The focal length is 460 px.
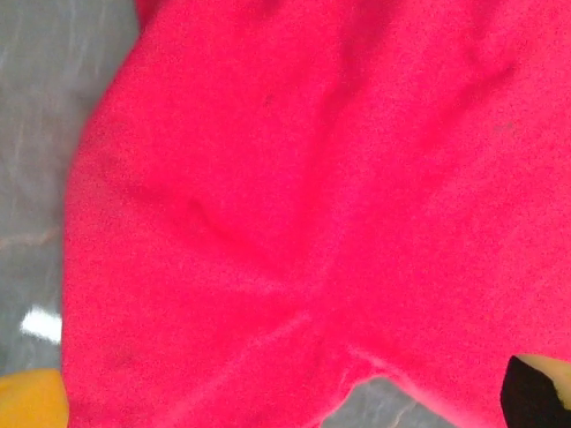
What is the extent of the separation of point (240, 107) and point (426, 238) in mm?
141

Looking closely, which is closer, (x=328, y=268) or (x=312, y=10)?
(x=312, y=10)

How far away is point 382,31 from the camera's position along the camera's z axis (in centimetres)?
25.2

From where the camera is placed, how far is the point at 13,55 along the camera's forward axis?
0.650 feet

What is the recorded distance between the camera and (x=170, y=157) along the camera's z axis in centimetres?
22.8

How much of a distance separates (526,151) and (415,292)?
0.401 feet

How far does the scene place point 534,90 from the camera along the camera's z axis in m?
0.299

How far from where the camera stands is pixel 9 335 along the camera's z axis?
0.725ft

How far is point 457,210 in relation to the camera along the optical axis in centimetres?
29.2

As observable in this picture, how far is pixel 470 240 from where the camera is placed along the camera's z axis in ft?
0.986

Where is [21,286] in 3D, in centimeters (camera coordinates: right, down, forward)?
(-13.0, 3.6, 21.8)

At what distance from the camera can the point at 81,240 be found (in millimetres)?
222

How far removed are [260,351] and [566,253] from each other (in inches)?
9.49

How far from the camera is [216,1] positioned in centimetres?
22.0

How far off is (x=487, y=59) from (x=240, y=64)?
0.155 metres

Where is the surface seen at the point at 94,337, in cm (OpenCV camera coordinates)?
(-10.0, 6.4, 23.4)

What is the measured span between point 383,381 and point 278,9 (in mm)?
240

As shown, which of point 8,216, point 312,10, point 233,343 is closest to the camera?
point 8,216

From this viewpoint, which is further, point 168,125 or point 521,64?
point 521,64

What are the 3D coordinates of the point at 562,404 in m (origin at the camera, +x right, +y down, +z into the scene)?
(0.046, 0.032, 0.076)

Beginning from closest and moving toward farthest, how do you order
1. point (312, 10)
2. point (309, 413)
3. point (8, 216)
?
point (8, 216) → point (312, 10) → point (309, 413)

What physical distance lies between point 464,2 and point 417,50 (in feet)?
0.135

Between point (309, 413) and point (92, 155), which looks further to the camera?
point (309, 413)
